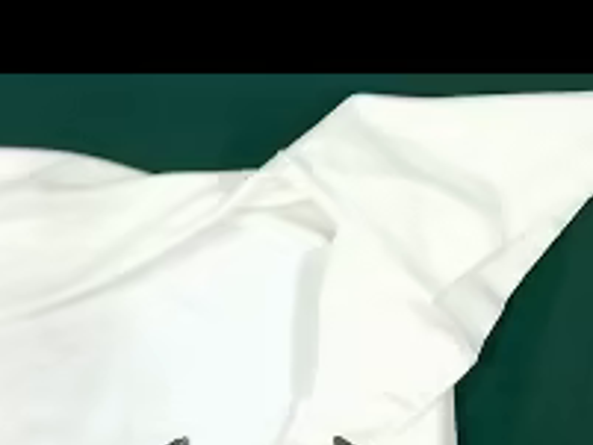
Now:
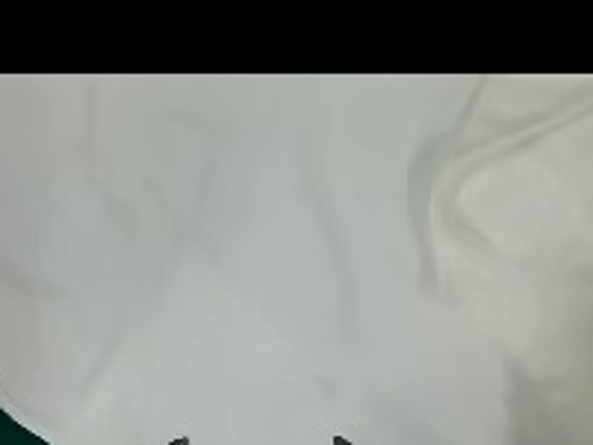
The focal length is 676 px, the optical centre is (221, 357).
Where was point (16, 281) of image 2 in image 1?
out of view
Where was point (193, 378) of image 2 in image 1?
out of view
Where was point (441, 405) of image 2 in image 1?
out of view
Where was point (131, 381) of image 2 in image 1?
out of view
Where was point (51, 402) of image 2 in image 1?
out of view
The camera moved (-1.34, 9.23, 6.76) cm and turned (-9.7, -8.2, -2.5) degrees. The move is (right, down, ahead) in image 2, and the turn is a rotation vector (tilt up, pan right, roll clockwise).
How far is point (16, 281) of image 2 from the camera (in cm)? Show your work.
In image 1: out of view, so can't triangulate
Depth by eye ≈ 39.8 cm
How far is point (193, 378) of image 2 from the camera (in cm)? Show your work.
In image 1: out of view, so can't triangulate
Depth by eye ≈ 37.2 cm
